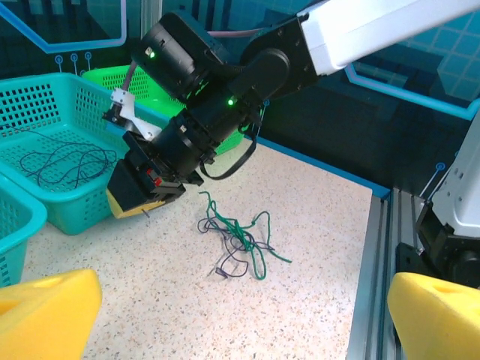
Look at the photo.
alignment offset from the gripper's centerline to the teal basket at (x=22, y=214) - left 23.3 centimeters, then down 9.7 centimeters
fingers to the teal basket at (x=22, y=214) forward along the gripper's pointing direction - 18.2 centimeters
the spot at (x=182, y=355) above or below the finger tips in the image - below
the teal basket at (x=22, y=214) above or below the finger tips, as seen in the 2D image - above
